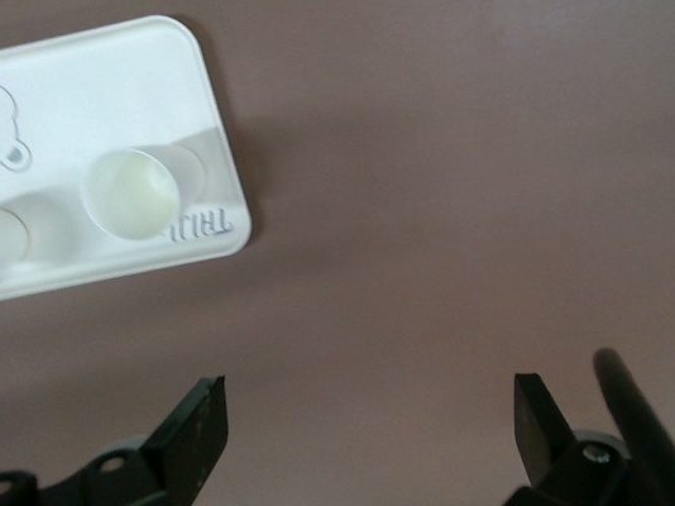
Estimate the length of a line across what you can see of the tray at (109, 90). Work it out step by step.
Real size ~ 22.7 cm
Edges: (77, 33), (126, 275)
Size in pixels = sqrt((126 - 77)**2 + (275 - 33)**2) = 247 px
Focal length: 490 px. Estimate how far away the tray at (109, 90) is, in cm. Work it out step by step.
Depth = focal length * real size / size in pixels = 490 * 22.7 / 247 = 45.0 cm
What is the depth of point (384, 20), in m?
0.422
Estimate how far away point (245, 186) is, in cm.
46.3
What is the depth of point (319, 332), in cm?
50.3
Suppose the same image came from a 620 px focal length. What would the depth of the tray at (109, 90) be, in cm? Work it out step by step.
Depth = focal length * real size / size in pixels = 620 * 22.7 / 247 = 57.0 cm
